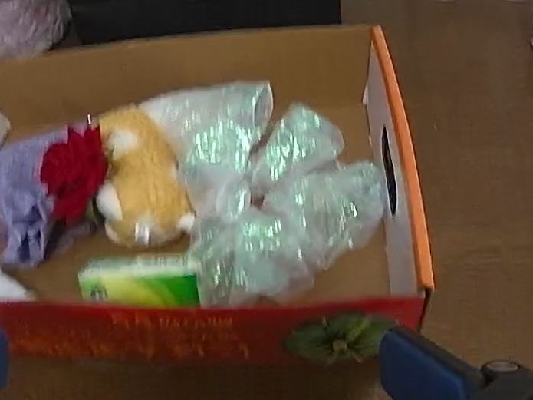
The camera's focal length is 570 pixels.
1. Is the 10 cm finger gap wide enough to fit the tan plush toy? Answer in JSON.
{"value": true}
2. In the camera's frame, what displacement brings the green packet at (150,279) to where the tan plush toy at (142,200) is? Give left/right, up/down and forward/back. Measure in cm. Roughly is fine. Positive means left and up and forward. Answer in JSON.
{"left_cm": 1, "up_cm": 4, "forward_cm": 4}
